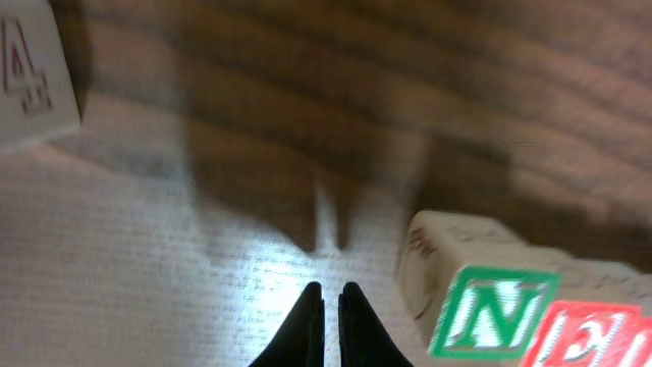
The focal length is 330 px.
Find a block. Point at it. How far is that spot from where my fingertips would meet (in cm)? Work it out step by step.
Where the fingertips would meet: at (325, 301), depth: about 9.5 cm
Block: at (479, 284), depth: about 7.9 cm
Forward = object depth - fingertip depth = 7.9 - 9.5 = -1.6 cm
Right of the fingertips: about 3.7 cm
Down from the fingertips: about -1.0 cm
Total distance = sqrt(forward^2 + right^2 + down^2) = sqrt((-1.6)^2 + 3.7^2 + (-1.0)^2) = 4.2 cm
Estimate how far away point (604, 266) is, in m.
0.117
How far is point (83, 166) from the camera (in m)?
0.088
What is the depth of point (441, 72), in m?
0.091
